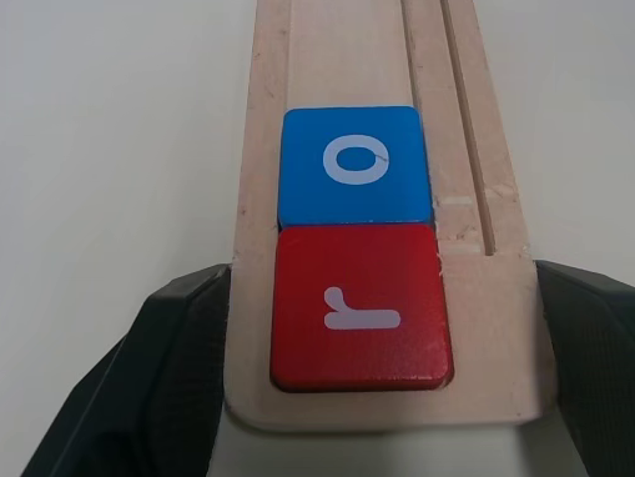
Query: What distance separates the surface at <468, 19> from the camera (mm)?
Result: 125 millimeters.
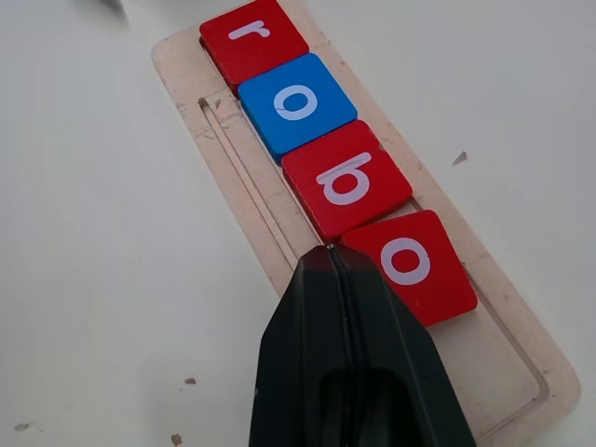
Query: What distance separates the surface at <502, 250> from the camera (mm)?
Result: 111 millimeters.
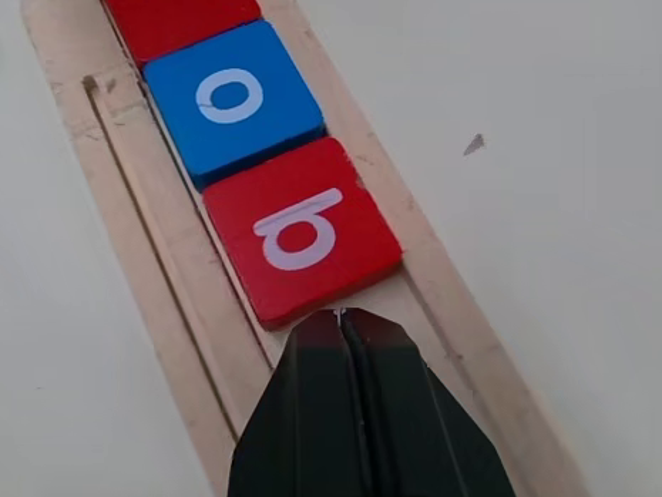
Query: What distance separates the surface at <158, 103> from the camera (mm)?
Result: 112 millimeters.
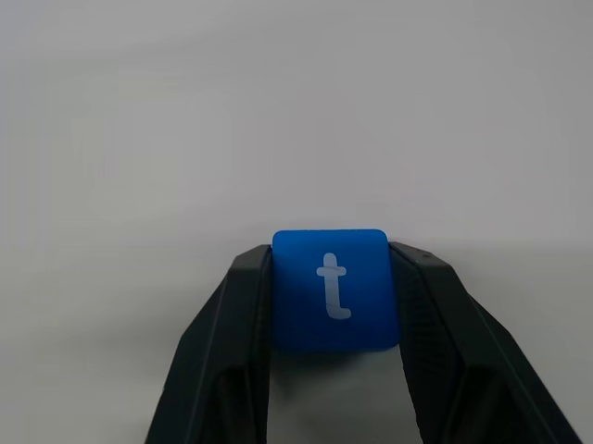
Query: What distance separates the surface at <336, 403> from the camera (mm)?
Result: 93 millimeters.
